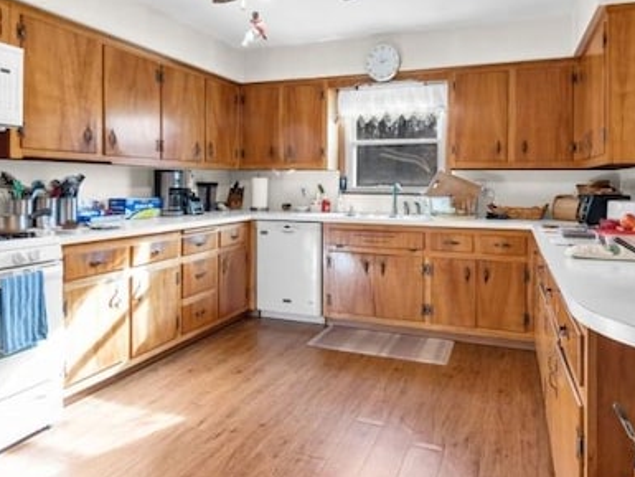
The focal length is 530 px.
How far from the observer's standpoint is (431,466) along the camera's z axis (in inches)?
87.8

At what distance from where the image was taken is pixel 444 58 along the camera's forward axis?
14.2 ft

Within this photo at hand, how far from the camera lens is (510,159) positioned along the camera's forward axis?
413 centimetres

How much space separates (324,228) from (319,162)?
745 millimetres

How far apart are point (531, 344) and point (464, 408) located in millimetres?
1275

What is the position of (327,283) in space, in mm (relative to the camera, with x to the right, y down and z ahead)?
(84, 366, 4353)

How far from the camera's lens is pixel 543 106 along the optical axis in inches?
158

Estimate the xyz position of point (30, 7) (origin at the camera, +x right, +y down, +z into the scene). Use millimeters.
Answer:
(-1562, -1258, 2915)

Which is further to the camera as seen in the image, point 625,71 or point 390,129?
point 390,129

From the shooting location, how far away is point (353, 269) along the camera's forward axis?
4.25 meters

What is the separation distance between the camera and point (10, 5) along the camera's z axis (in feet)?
9.17

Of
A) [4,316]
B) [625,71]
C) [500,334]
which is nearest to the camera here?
[4,316]

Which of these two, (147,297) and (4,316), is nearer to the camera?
(4,316)

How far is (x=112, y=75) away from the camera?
137 inches

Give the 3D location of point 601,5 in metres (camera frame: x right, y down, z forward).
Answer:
(1.55, -1.27, 2.88)

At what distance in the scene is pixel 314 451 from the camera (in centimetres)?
235

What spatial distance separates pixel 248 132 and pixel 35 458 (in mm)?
3399

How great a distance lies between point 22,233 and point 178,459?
4.15 ft

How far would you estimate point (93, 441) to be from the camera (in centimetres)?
245

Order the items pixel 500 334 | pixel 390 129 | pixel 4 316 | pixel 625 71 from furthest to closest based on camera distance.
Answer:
pixel 390 129, pixel 500 334, pixel 625 71, pixel 4 316

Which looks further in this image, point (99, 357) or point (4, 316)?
point (99, 357)

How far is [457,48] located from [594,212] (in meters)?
1.77

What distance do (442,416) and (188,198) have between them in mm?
2749
